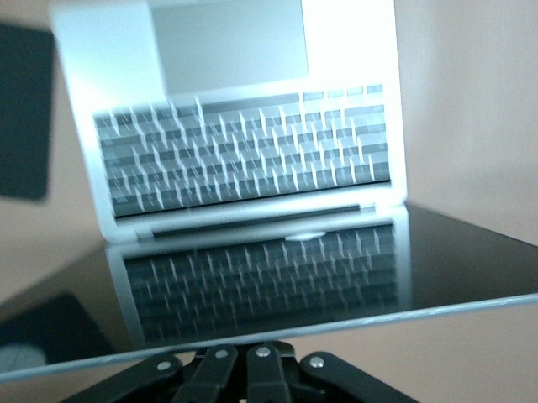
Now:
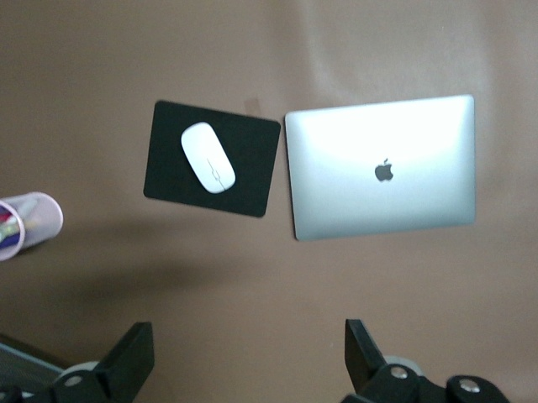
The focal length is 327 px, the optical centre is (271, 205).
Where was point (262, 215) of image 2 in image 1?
[42, 197]
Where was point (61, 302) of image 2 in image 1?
out of view
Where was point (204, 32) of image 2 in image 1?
out of view
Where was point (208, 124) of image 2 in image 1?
out of view
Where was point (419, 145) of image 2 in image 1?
[302, 65]
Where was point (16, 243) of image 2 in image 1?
out of view
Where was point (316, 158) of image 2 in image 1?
[122, 92]
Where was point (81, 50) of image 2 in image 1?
out of view
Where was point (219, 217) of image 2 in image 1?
out of view
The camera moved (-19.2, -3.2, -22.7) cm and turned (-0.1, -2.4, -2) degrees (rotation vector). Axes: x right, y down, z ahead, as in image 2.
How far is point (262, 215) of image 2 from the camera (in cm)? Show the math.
Match in image 1: (42, 197)
Lens distortion: small
With the camera's turn undone = (42, 197) rotated by (0.1, 2.4, 2) degrees = (62, 189)
Disparity in x = 62 - 262 = -200 px
Pixels from centre = 62 - 271 = -209 px
Depth = (focal length * move right - pixels from centre * move ahead) / disparity = (327 * (-19.2) - (-209) * (-22.7)) / (-200) = (-6278.4 - 4744.3) / (-200) = -11022.7 / (-200) = 55.1 cm
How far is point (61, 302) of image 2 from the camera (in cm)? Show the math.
Match in image 1: out of view, so can't triangulate
Estimated depth ≈ 57.4 cm
